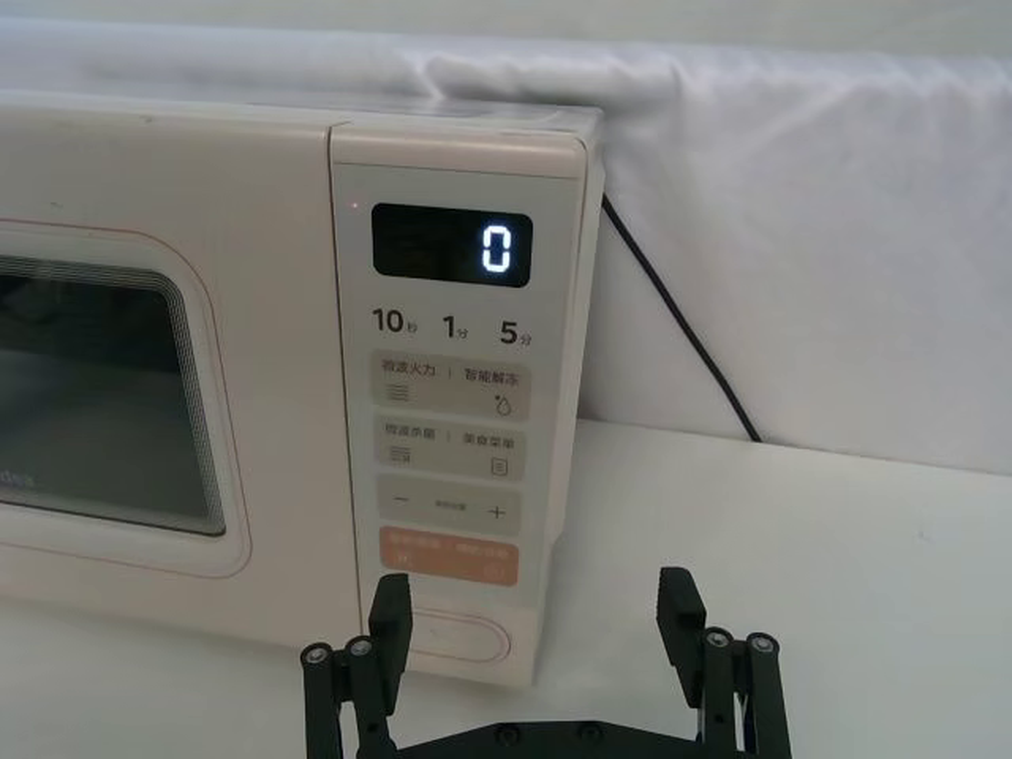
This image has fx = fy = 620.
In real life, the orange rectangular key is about 6.1cm long.
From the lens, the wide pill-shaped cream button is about 28.9cm away.
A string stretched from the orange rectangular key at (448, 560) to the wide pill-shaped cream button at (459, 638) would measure 4.7cm.
